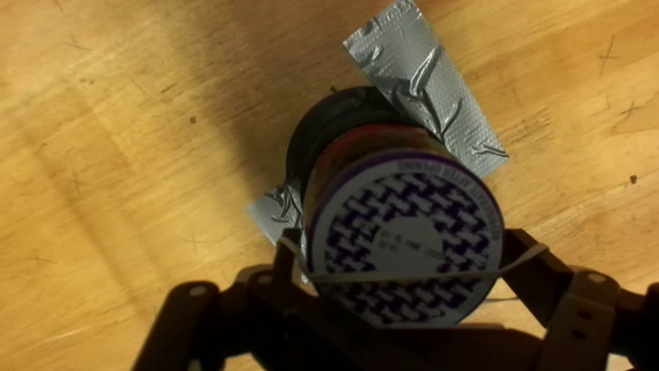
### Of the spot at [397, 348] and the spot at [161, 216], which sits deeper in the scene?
The spot at [161, 216].

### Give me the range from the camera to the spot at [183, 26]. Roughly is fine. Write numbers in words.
Twenty-three centimetres.

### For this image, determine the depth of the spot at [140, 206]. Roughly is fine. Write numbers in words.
Twenty-six centimetres.

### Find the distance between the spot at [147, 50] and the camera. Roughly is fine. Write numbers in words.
Twenty-three centimetres.

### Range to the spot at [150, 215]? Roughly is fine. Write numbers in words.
Twenty-six centimetres.

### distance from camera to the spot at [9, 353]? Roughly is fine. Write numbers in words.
Twenty-nine centimetres.

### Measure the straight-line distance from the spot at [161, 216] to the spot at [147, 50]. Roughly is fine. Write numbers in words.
Eleven centimetres.

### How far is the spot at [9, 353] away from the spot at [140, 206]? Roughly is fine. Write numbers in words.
Sixteen centimetres.

